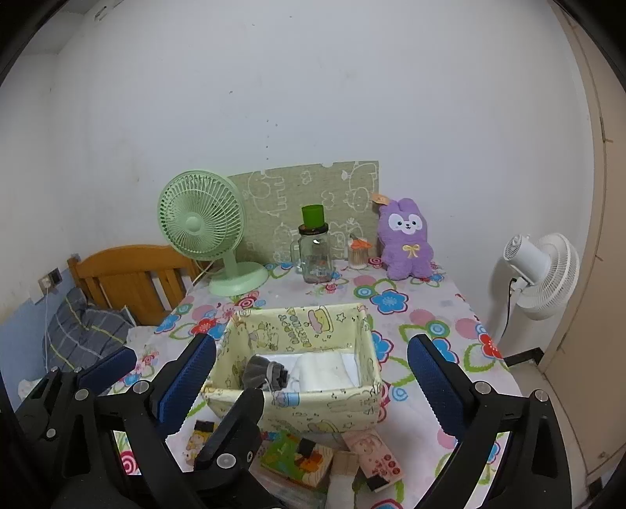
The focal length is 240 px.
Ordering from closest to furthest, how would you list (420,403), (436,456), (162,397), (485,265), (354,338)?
1. (162,397)
2. (436,456)
3. (420,403)
4. (354,338)
5. (485,265)

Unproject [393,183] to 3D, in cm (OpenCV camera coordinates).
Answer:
(22.8, -23.6, 61.6)

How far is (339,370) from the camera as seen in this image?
0.30 meters

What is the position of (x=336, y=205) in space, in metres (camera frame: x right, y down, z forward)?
(0.071, -0.177, 0.661)

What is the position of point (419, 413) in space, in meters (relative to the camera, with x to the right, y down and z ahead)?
(0.143, 0.192, 0.254)

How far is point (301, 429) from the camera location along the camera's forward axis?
241mm

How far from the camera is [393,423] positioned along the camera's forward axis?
251 mm

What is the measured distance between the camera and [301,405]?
0.21 metres

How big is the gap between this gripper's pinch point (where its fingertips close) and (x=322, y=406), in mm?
135

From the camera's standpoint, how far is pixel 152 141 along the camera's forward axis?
590 millimetres

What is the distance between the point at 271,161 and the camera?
61.9cm

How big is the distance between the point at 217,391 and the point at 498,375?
0.40 m

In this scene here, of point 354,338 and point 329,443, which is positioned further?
point 354,338

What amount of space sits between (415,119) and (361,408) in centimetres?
67.7

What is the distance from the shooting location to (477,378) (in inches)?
10.82

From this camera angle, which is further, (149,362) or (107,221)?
(107,221)

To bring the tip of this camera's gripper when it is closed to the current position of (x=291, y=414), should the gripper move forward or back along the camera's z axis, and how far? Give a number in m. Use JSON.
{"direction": "forward", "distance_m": 0.094}

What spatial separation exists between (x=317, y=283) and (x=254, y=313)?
0.28 metres

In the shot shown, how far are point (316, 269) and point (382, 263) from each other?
0.671 feet

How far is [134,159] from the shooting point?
0.61m

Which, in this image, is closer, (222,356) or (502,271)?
(222,356)

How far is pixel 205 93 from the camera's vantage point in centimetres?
52.4

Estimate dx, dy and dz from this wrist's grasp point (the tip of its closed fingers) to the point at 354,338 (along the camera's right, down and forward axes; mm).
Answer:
(66, 71, 227)

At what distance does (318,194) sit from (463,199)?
1.454 ft

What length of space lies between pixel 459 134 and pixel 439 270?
40.8cm

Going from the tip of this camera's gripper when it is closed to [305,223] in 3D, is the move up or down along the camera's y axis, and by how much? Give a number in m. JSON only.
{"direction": "up", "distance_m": 0.141}

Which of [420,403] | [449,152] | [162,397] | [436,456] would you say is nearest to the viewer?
[162,397]
